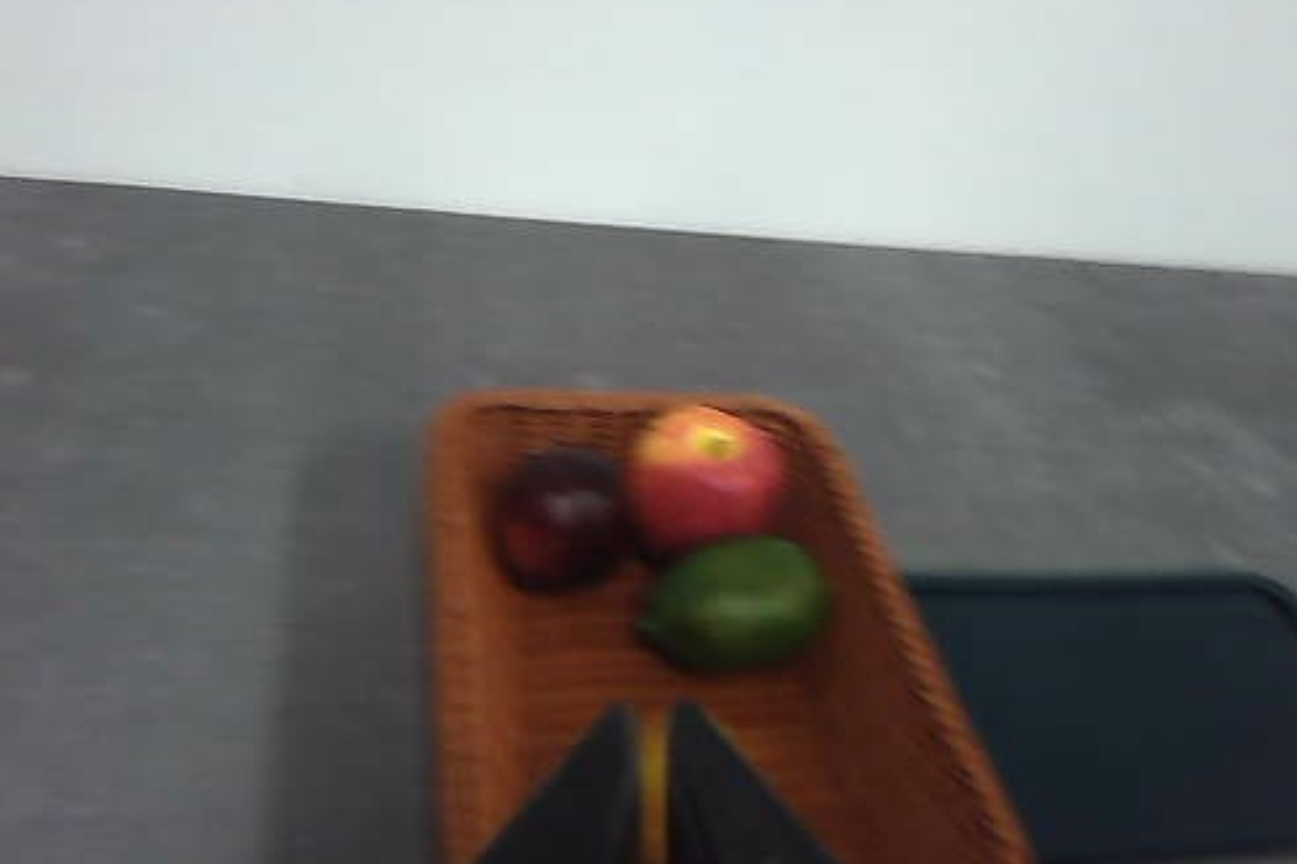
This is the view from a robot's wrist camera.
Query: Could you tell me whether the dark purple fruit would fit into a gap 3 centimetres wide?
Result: No
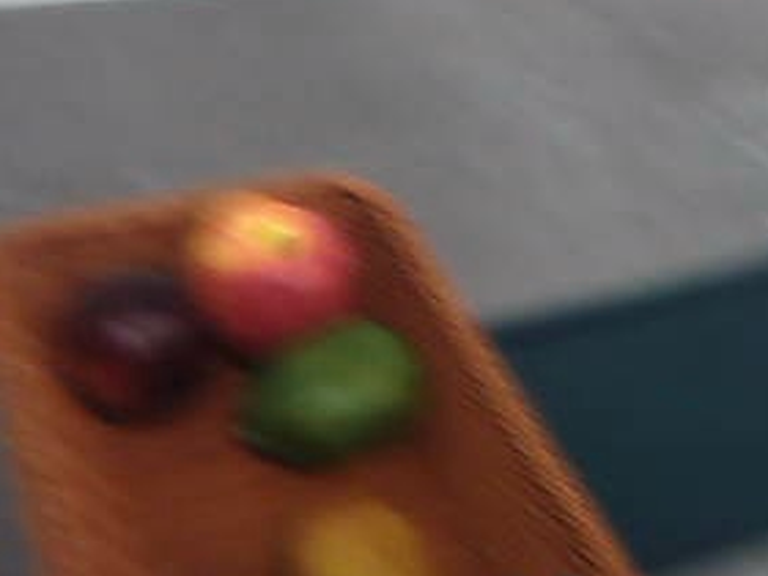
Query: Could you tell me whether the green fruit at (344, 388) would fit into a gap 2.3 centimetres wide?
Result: No
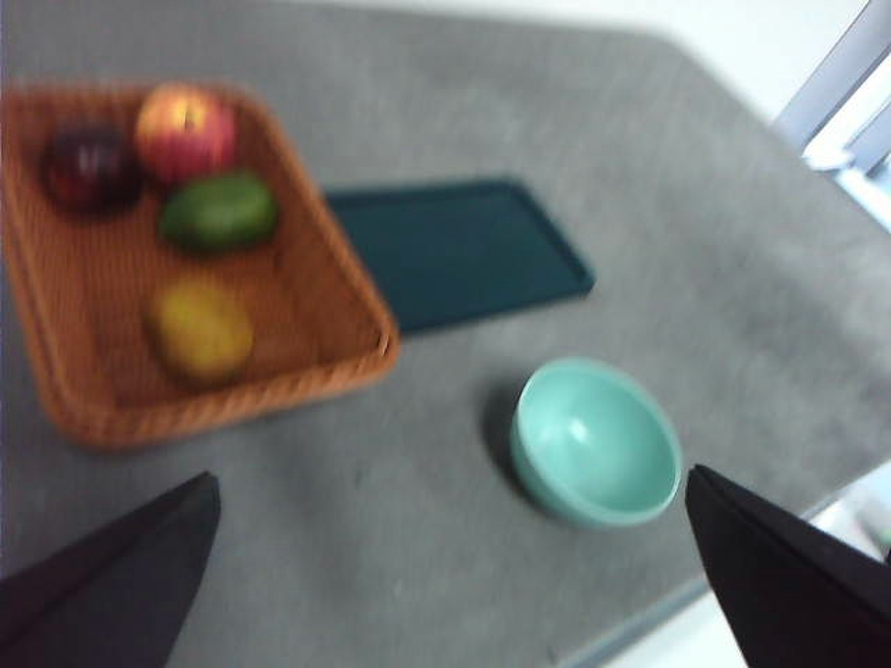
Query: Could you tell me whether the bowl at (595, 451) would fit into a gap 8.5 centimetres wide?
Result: No
